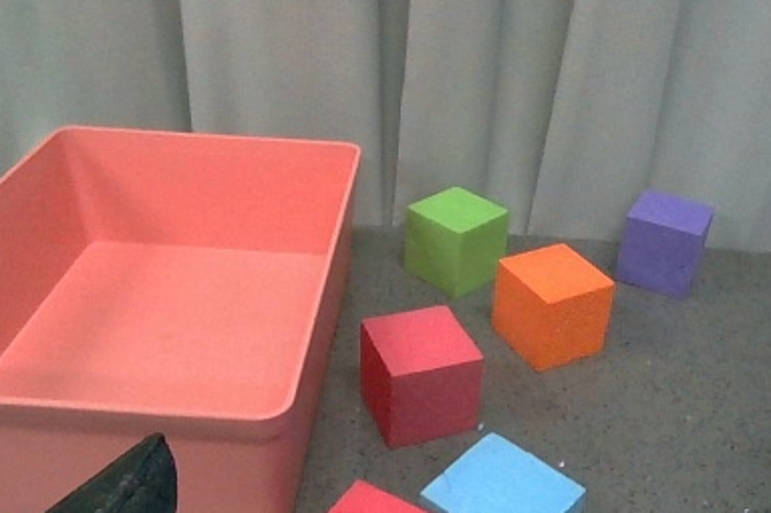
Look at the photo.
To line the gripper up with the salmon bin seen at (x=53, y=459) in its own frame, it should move 194 millimetres left and 186 millimetres down.
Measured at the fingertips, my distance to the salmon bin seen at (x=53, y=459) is 350 millimetres.
